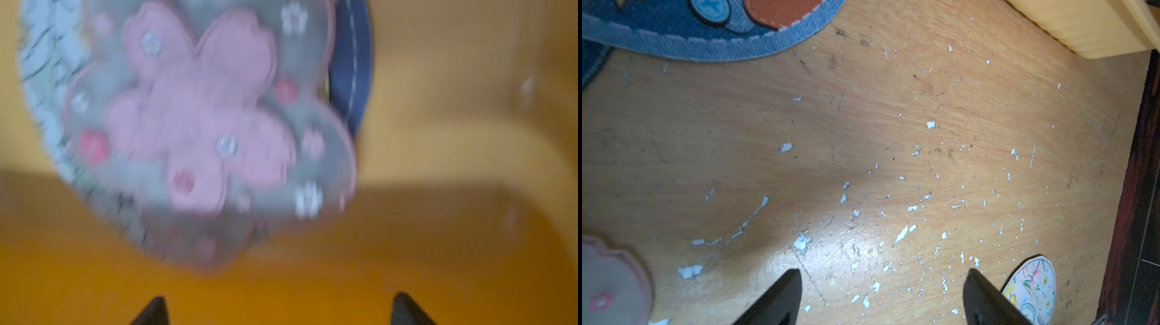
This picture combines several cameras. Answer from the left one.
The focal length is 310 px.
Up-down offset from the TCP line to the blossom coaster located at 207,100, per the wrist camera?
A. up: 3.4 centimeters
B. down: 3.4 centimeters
A.
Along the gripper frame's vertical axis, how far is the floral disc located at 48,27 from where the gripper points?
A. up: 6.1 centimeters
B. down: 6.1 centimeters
A.
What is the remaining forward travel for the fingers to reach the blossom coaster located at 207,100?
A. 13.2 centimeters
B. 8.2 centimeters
B.
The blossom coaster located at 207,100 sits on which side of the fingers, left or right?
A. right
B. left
B.
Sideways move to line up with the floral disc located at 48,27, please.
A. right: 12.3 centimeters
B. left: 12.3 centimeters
B.
